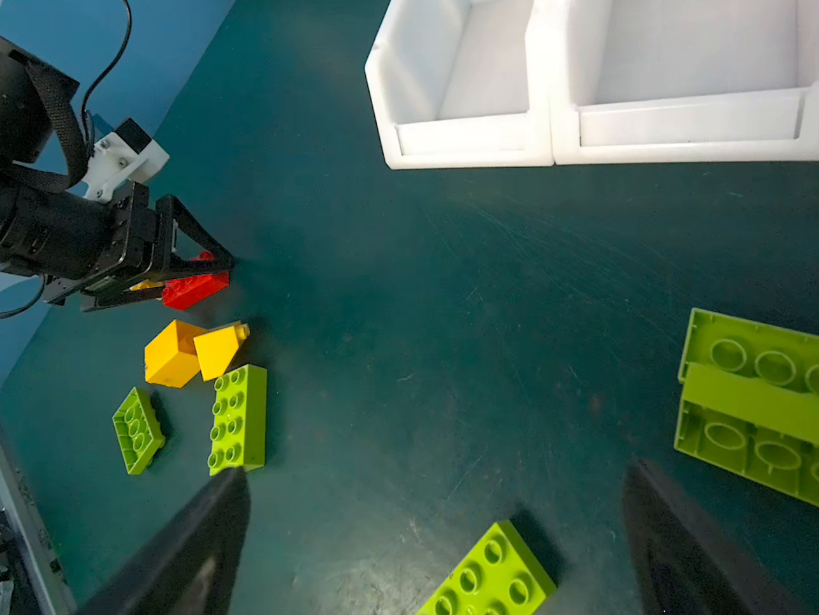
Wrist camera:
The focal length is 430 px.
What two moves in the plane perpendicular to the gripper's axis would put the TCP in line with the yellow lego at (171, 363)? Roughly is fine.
Left by 20 cm and down by 14 cm.
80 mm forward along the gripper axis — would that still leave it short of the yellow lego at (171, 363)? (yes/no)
Yes.
